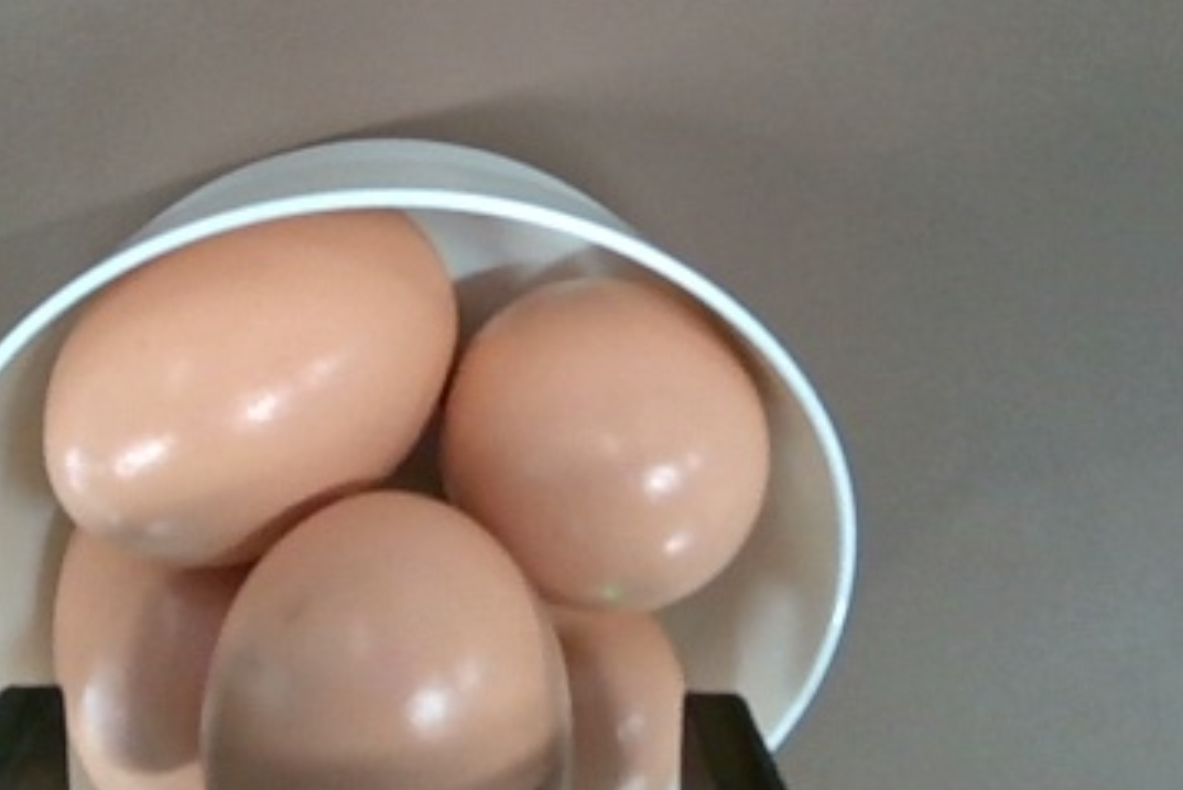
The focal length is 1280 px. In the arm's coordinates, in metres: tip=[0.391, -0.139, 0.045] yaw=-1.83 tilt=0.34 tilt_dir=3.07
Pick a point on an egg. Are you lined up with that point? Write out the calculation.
Egg: at (388, 718)
Going straight down, the gripper lands at: (383, 738)
Error right in the picture ≈ 0.001 m
Error up in the picture ≈ 0.023 m
Picture right, in the arm's axes = (cos(yaw), sin(yaw)) = (cos(-1.83), sin(-1.83)) = (-0.256, -0.967)
Picture up, in the arm's axes = (-sin(yaw), cos(yaw)) = (0.967, -0.256)
Move = error right × picture right + error up × picture up = 0.001 × (-0.256, -0.967) + 0.023 × (0.967, -0.256) = (0.022, -0.007) m
Goal = tip + move = (0.391, -0.139) + (0.022, -0.007) = (0.413, -0.146) m
Distance to move = √(0.022² + (-0.007)²) = 0.023 m
Lined up (within 0.02 m)? 0.023 ≥ 0.02, so no
